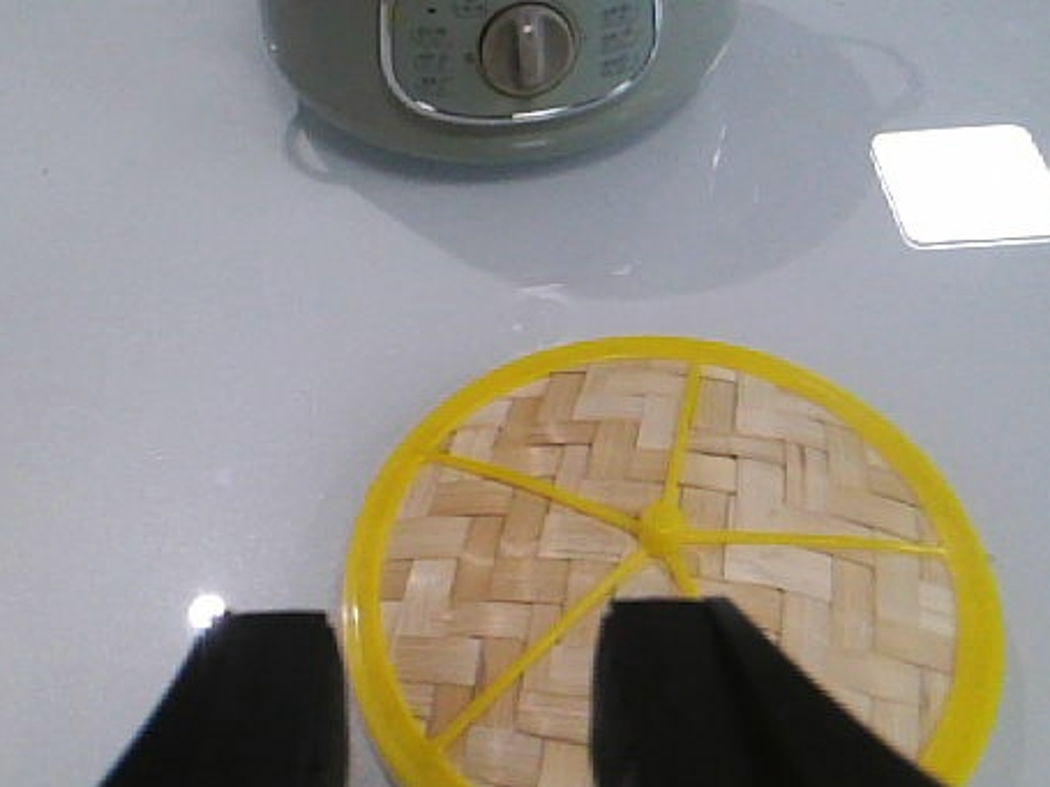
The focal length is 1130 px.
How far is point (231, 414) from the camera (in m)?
0.476
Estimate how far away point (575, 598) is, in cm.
36.9
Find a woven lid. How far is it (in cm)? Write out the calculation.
Position in the image: (598, 474)
Endpoints: (367, 718), (947, 489)
Span in the image = √((947 − 367)² + (718 − 489)²) = 624 px
Actual span ≈ 21.8 cm
Distance from the camera = focal length × actual span ÷ span in the image = 1130 × 21.8 ÷ 624 = 39.5 cm
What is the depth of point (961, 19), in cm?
62.5
